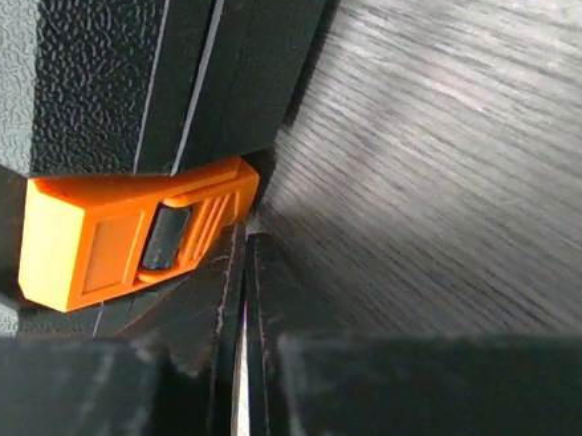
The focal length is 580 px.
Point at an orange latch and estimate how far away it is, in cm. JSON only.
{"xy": [89, 214], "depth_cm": 11.2}
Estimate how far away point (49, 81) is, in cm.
9.4
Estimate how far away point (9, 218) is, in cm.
12.3
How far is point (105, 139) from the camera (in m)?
0.106
